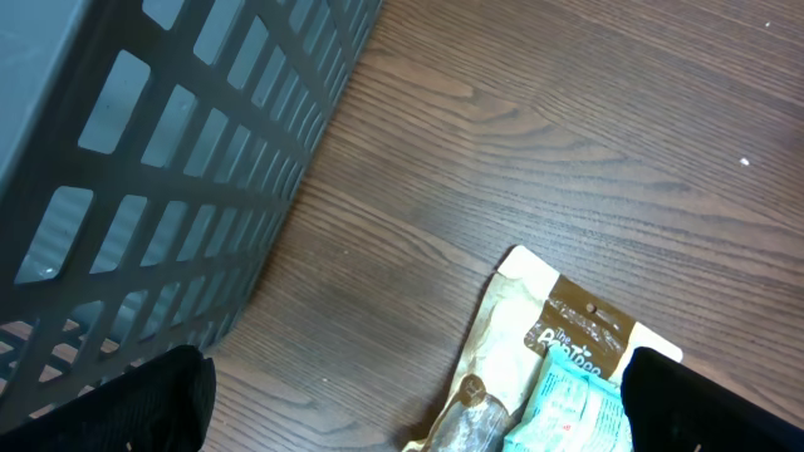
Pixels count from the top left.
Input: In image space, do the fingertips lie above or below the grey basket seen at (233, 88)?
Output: below
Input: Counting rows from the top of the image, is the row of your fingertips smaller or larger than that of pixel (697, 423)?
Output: smaller
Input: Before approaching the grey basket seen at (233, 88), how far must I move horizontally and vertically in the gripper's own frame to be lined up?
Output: left by 6.8 centimeters and up by 5.1 centimeters
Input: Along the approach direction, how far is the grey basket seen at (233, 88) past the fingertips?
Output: 9.9 centimeters
